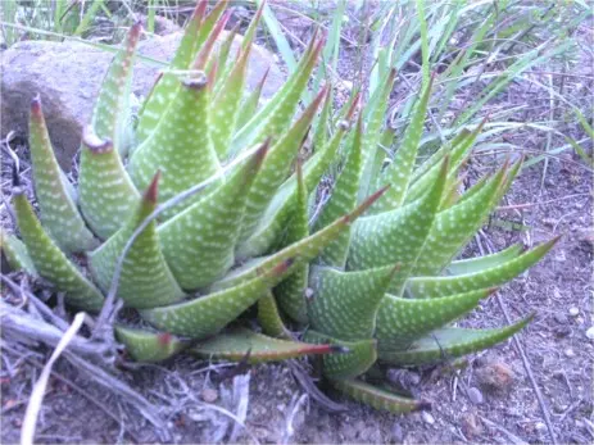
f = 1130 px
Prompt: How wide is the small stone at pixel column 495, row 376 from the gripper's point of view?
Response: 1.7 cm

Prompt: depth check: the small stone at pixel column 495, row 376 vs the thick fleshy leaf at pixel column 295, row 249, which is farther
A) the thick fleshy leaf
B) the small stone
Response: B

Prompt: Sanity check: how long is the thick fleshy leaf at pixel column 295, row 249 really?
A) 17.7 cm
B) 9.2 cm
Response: B

